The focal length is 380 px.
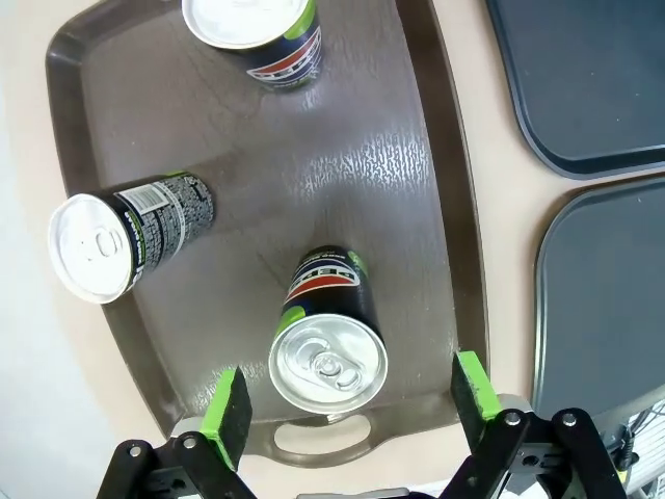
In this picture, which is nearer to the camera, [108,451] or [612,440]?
[108,451]

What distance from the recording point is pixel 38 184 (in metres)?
0.256

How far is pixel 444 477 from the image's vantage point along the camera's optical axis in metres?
0.327

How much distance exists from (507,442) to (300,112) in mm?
222

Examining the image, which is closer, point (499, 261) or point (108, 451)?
point (499, 261)

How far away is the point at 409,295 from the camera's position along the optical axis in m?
0.272

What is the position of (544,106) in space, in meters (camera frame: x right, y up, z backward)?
(0.155, 0.108, -0.230)

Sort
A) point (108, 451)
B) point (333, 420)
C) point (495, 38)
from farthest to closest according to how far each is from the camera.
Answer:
1. point (108, 451)
2. point (333, 420)
3. point (495, 38)

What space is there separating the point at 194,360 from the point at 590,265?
34.1 centimetres

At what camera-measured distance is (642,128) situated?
0.227 m

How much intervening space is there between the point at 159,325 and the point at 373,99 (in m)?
0.240

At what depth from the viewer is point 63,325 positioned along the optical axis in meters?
0.295

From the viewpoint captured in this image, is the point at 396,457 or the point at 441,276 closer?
the point at 441,276

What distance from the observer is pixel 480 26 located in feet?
0.718

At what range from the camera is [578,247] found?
25.9 cm

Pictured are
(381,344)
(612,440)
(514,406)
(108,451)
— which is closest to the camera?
(514,406)

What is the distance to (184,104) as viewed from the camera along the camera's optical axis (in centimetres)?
23.7

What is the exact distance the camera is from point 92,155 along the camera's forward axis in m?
0.247

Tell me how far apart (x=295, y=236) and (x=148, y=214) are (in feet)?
0.378

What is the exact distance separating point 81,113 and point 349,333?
26.2 cm

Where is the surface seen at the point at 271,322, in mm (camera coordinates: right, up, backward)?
(-46, -52, -281)

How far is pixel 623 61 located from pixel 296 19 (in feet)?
0.918

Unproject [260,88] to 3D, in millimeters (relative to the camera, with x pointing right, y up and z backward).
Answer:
(-49, 111, -234)
